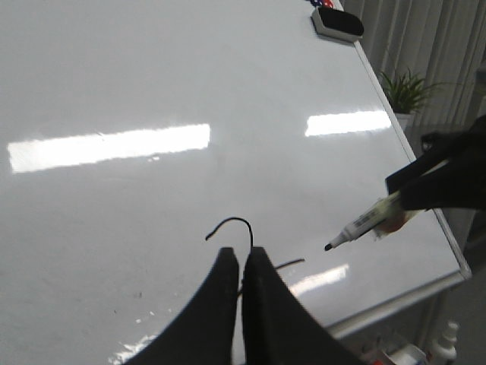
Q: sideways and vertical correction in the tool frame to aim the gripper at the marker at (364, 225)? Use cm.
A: Right by 10.0 centimetres; down by 7.9 centimetres.
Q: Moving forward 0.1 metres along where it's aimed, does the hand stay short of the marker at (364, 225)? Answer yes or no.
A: Yes.
